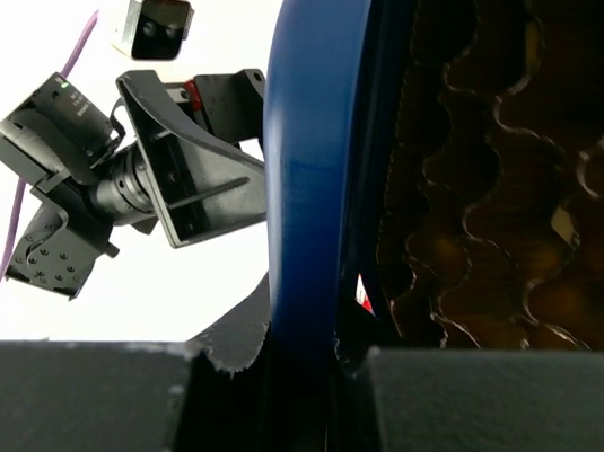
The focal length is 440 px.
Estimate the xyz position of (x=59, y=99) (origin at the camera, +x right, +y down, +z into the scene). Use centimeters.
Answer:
(-16.2, -8.4, 29.3)

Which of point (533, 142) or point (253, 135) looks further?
point (253, 135)

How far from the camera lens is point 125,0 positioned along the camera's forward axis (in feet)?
0.861

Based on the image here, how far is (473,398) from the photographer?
1.27 inches

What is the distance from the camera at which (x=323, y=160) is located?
0.229ft

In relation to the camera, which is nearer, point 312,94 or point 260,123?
point 312,94

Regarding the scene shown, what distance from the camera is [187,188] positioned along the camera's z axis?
250 millimetres

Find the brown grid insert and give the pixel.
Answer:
[489, 170]

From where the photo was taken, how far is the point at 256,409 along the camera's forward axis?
63mm

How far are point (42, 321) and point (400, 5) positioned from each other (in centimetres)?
38.2

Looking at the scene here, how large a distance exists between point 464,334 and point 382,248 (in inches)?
3.83

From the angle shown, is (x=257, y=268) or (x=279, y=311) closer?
(x=279, y=311)

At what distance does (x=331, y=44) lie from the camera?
6.6 cm

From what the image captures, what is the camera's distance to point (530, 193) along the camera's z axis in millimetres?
159

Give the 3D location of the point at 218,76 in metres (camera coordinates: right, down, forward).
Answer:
(-0.059, -0.105, 0.308)

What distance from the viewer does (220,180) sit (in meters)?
0.239

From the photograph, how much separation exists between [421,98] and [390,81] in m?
0.019

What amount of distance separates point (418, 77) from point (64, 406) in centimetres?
21.5
